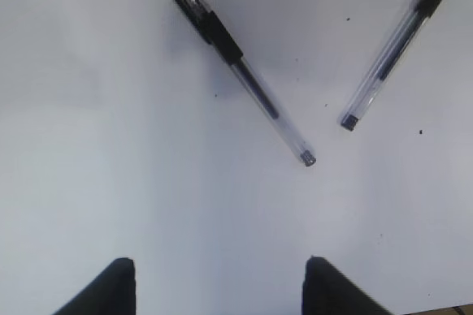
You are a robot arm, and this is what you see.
Q: Where does the pen at (205, 19) lie vertically with respect to the gripper's line of approach, according to the wrist camera?
A: up: 77mm
B: down: 77mm
A: A
Q: Report the distance the pen at (205, 19) lies ahead of the fingertips along the gripper's heading.
A: 239mm
B: 142mm
A: B
Q: how much to nudge the hand left or right for the pen at (205, 19)
A: left: 8mm
